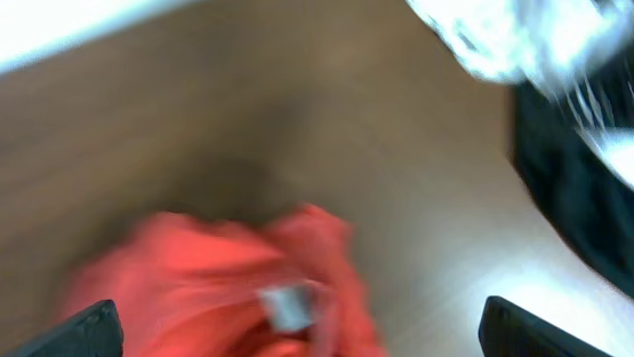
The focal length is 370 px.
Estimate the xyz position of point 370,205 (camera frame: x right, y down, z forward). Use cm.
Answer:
(5.4, 2.7, 37.5)

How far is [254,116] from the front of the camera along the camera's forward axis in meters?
0.38

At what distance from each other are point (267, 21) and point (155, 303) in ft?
1.01

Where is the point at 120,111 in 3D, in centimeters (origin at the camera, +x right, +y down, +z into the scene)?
(-18.9, -6.4, 35.0)

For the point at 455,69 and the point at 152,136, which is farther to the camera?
the point at 455,69

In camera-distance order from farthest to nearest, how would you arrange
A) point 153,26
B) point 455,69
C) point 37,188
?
1. point 455,69
2. point 153,26
3. point 37,188

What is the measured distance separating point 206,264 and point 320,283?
8.8cm

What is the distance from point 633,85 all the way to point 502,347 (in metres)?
0.17

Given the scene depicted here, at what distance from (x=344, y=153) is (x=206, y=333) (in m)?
0.21

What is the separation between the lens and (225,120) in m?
0.37

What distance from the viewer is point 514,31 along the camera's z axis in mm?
464

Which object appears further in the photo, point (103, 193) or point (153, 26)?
point (153, 26)

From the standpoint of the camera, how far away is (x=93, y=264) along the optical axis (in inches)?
12.03

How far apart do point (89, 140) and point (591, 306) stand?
533 millimetres

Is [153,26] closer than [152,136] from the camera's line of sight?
No

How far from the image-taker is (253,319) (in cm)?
26.7

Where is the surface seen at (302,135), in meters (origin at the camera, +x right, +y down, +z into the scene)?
(-0.015, -0.044, 0.381)

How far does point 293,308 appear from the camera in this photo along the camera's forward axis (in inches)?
10.64

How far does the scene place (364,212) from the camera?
37.2 centimetres

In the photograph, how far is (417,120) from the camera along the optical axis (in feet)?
1.35

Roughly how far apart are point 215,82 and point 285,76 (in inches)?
2.87

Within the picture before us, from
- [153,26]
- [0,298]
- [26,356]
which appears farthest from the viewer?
[153,26]

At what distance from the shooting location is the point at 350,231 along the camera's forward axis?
0.36 m
